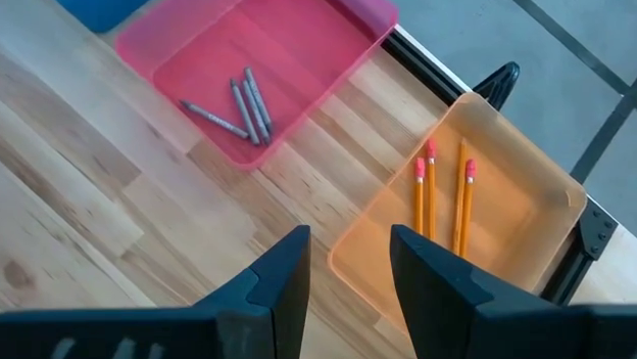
[request] How far does the camera sit from the bins near 521,218? Give it in inches. A rough figure will do.
[reply] 16 inches
[request] Tell me how far into the scene the surface at 378,214 sits, measured from the camera. Give it in inches. A rough figure will do.
[reply] 16 inches
[request] Depth reading at the surface at 144,145? Give it in inches. A rough figure will do.
[reply] 15 inches
[request] What is the Euclidean distance between the bins near 521,218 and the surface at 623,171? Give it in inches. A rough figure will do.
[reply] 62 inches
[request] Guess how far the surface at 448,205 is from the lens. Give it in inches. A rough figure will do.
[reply] 16 inches
[request] Tell me the distance between the camera and the surface at 135,301. Give it in inches. A rough figure will do.
[reply] 13 inches
[request] I'd like to know the distance between the surface at 135,301 and the surface at 378,214. Give it in inches. A rough figure will do.
[reply] 11 inches
